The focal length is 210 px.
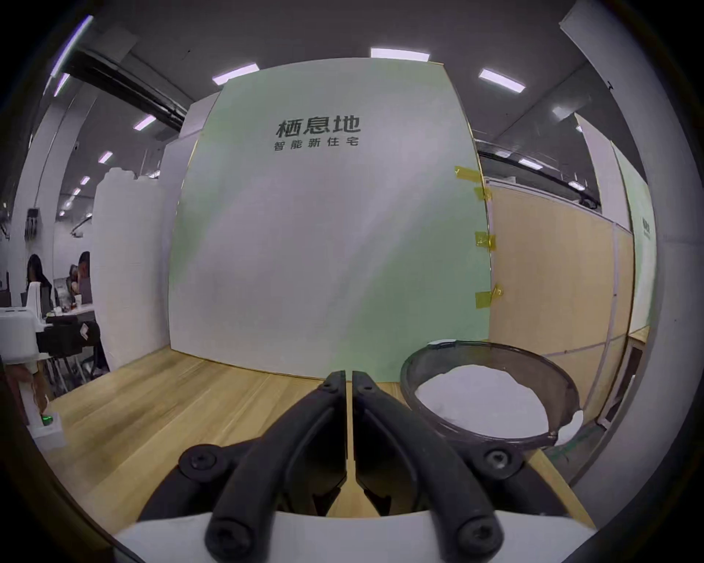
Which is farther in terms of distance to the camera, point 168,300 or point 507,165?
point 507,165

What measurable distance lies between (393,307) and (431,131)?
0.633 meters

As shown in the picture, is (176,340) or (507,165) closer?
(176,340)

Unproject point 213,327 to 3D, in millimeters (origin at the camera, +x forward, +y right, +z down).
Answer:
(594, -469, 155)

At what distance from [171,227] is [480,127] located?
6702mm

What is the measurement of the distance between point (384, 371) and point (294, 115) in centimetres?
95.0

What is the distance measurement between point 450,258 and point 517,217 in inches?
13.21

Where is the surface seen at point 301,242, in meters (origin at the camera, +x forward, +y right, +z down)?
(0.589, -0.147, -0.116)

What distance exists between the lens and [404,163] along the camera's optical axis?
58.7 centimetres

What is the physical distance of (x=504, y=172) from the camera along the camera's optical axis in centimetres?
401.4

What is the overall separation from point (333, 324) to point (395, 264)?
0.787 feet

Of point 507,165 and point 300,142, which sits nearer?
point 300,142

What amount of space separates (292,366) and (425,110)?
3.372ft

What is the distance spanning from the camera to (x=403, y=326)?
1.869 ft

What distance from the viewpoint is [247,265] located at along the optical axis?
0.594 m

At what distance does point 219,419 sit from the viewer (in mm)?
339

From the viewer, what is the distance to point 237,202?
60.3 centimetres

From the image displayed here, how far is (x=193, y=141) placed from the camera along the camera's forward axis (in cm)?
72.6

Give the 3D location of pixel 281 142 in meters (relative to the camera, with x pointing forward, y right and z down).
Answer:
(0.607, -0.250, -0.497)

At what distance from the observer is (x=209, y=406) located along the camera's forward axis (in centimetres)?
37.2

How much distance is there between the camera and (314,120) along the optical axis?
0.606m
